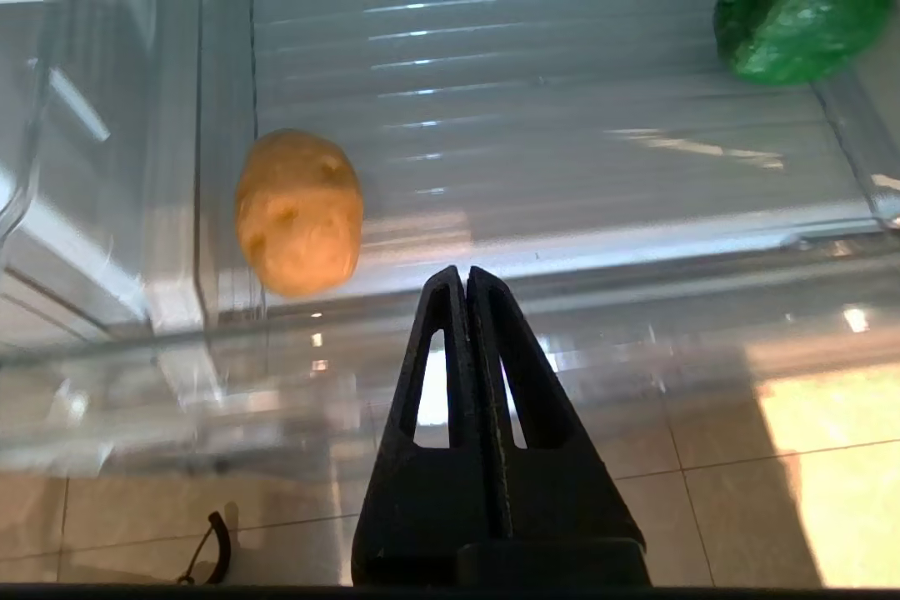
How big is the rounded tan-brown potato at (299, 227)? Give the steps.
True size ≈ 8.5 cm
Edge pixels: (299, 130), (299, 297)
Size in the image = 297 - 130 = 167 px
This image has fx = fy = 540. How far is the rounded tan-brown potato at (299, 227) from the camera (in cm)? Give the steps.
Distance = focal length × true size / size in the image = 540 × 8.5 / 167 = 27.5 cm
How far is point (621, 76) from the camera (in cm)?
34.6
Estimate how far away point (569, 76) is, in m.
0.346
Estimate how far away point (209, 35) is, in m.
0.310
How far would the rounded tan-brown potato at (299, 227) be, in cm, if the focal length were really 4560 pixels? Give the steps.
Distance = focal length × true size / size in the image = 4560 × 8.5 / 167 = 232.1 cm
